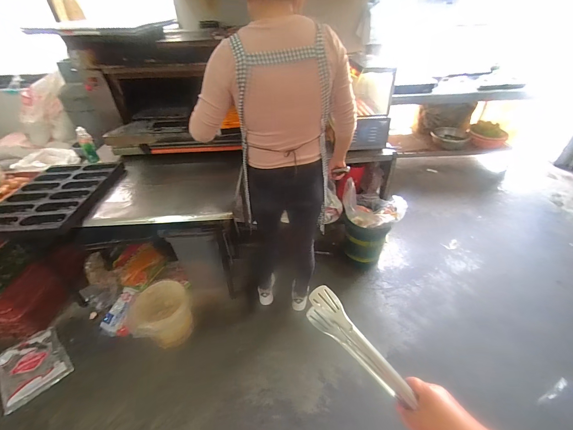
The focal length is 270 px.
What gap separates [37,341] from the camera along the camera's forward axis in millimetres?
1505

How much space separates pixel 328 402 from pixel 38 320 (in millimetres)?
1692

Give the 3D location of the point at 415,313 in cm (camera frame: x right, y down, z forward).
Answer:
(76.9, 58.5, 160.2)

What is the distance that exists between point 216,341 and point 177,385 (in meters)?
0.257

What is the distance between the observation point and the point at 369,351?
1.468ft

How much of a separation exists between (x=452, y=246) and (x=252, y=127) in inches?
72.26

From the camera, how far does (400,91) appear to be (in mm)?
2431

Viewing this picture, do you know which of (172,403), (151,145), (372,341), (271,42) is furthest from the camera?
(372,341)

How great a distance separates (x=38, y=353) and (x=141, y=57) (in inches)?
66.34

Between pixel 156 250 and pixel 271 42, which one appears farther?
pixel 156 250

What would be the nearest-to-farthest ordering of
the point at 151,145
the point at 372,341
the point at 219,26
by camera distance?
the point at 151,145 → the point at 372,341 → the point at 219,26

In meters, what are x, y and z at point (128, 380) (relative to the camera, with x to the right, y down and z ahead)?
(-0.788, 0.824, 1.346)

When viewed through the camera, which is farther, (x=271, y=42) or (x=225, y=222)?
(x=225, y=222)

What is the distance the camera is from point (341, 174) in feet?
4.286

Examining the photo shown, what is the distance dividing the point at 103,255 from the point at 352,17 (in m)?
2.571

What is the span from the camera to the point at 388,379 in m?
0.438

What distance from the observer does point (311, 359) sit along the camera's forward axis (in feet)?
4.581

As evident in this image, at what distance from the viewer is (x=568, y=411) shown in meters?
1.263

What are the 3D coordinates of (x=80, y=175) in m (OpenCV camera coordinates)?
(-1.117, -0.217, 1.470)

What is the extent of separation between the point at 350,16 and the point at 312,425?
2.701 meters

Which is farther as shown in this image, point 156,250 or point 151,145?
point 156,250

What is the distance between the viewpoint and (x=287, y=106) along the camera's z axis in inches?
36.16

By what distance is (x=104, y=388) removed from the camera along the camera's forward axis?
4.337ft
